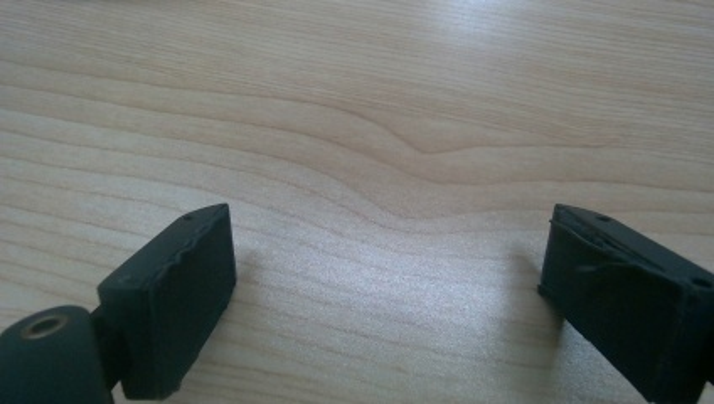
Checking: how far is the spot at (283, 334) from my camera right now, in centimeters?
~9.4 cm.
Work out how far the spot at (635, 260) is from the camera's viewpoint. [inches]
~2.5 in.
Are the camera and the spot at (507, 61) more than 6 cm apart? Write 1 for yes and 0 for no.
1
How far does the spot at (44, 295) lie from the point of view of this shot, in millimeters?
~98 mm.
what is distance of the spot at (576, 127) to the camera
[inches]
~4.9 in.
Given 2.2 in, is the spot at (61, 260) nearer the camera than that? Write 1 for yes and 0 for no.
0
